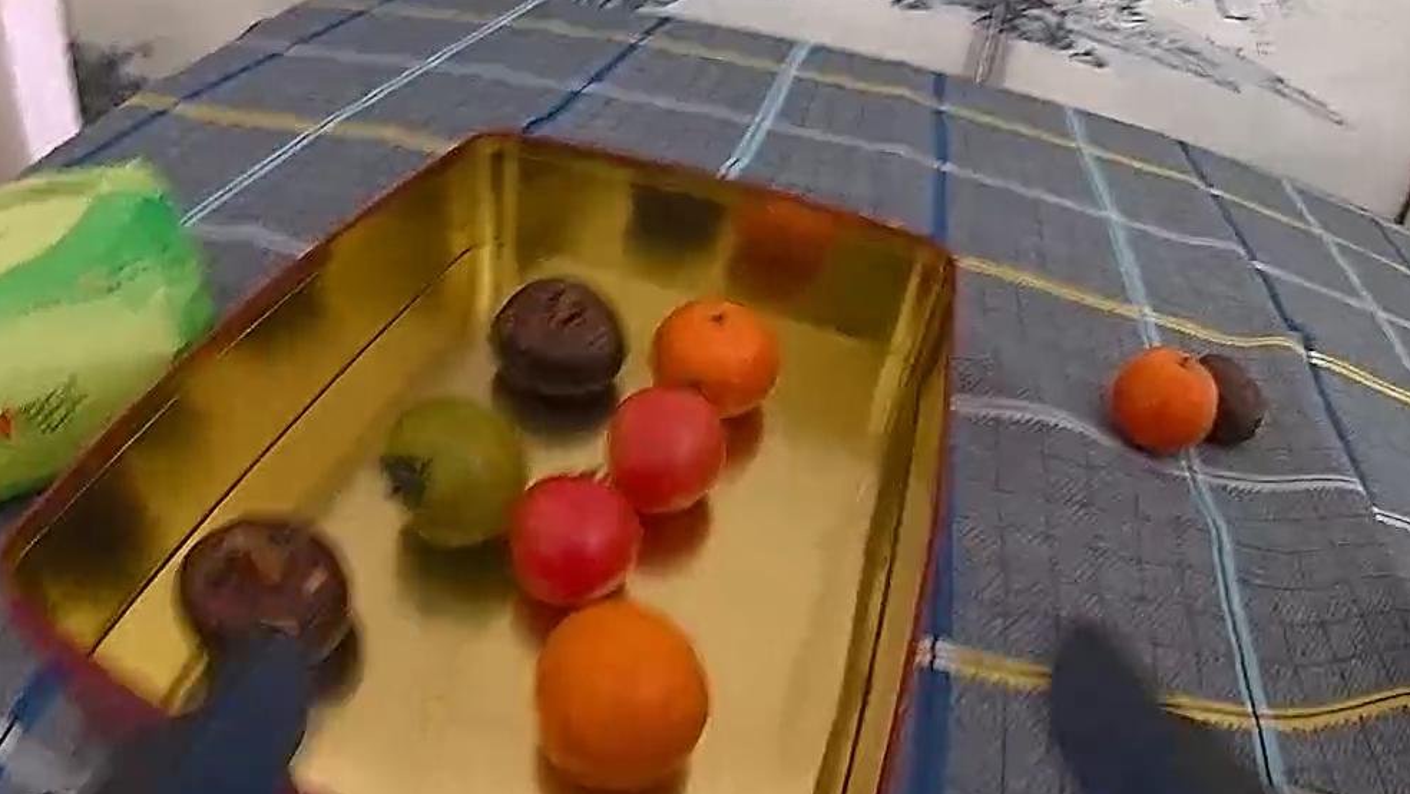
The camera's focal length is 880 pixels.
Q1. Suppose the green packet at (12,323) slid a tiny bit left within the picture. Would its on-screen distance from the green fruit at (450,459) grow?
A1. yes

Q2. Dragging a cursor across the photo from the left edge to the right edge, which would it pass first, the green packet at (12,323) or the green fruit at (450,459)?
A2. the green packet

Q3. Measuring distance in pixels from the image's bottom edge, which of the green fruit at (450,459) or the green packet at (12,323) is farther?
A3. the green packet

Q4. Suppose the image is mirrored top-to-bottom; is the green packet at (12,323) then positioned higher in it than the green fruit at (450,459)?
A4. no

